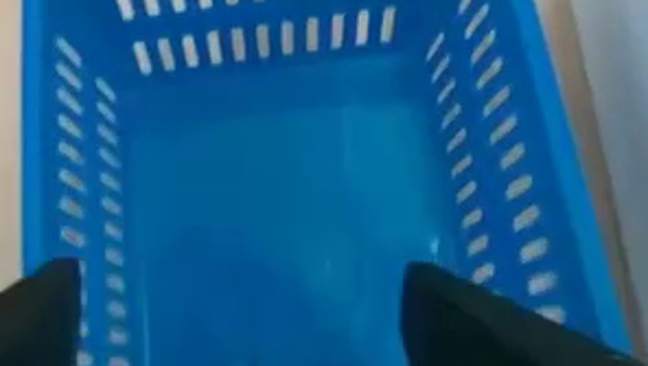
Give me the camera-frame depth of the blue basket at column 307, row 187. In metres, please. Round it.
0.20 metres
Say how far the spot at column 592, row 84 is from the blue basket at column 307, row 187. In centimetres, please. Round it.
8 centimetres
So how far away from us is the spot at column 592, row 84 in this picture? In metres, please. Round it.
0.22 metres
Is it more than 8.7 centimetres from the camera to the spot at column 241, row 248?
yes
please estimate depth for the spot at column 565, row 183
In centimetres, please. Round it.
15 centimetres
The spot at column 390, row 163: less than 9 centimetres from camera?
no
